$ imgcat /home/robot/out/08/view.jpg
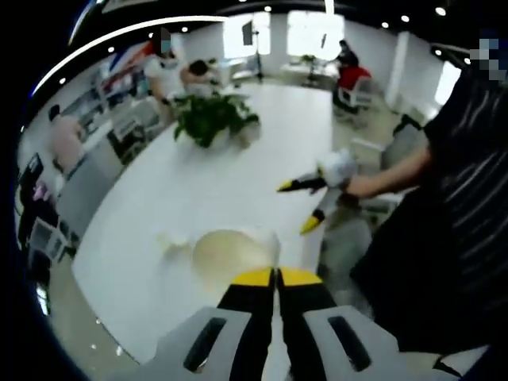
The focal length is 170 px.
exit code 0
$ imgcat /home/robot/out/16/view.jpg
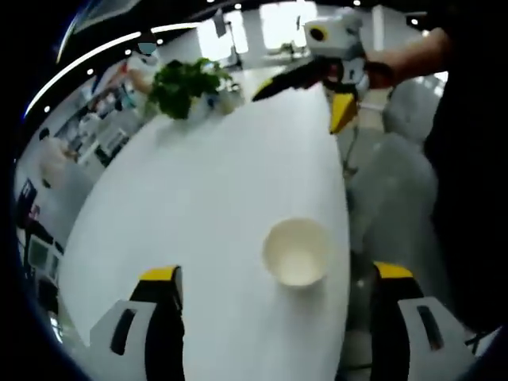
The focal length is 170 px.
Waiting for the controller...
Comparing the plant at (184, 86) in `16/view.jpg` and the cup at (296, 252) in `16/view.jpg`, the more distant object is the plant.
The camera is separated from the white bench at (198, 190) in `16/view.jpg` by 38 cm.
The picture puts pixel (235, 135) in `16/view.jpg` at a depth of 52 cm.
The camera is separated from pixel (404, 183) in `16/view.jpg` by 20 cm.
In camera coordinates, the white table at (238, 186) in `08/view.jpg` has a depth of 67 cm.
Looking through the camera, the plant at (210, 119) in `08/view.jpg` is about 63 cm away.
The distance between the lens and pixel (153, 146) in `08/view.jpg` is 92 cm.
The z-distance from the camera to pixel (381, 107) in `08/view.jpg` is 354 cm.
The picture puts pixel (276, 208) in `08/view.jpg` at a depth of 60 cm.
